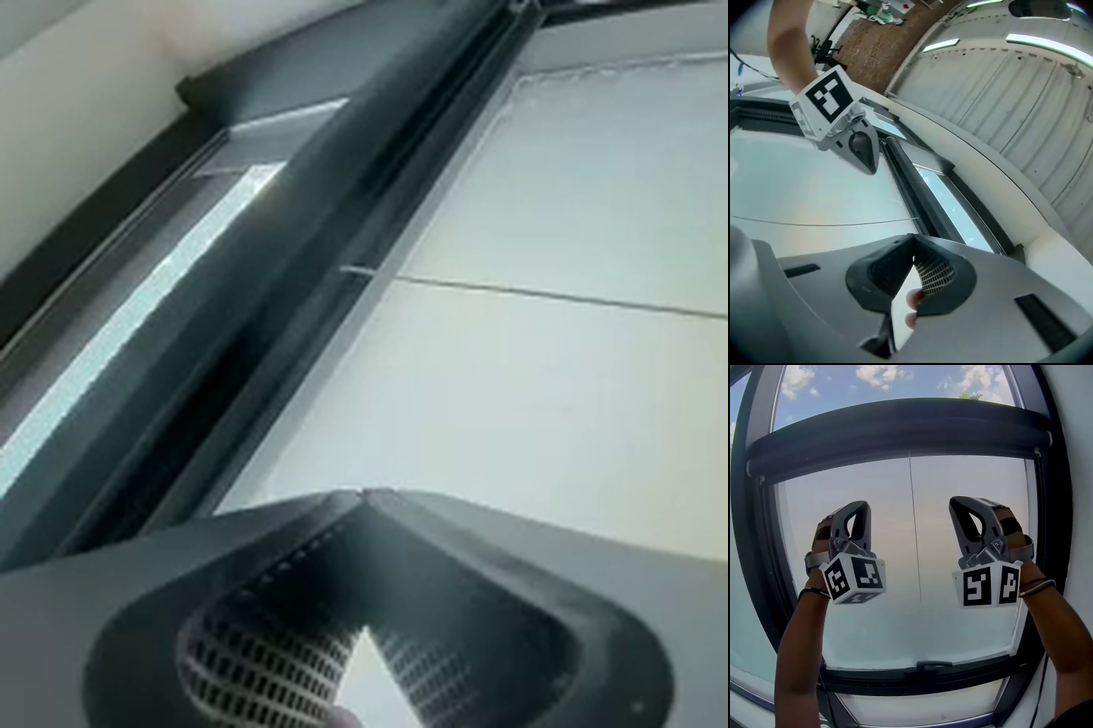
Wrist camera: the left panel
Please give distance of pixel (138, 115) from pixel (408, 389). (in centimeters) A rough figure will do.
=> Somewhere around 88 centimeters.
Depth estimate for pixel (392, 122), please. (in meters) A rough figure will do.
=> That's 0.28 meters.
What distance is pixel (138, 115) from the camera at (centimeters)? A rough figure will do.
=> Roughly 81 centimeters.
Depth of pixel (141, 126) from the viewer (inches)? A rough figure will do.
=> It's about 32 inches away.
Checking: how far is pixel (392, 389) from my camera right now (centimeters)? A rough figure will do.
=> Around 27 centimeters.
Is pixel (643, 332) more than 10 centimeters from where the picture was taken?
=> Yes.
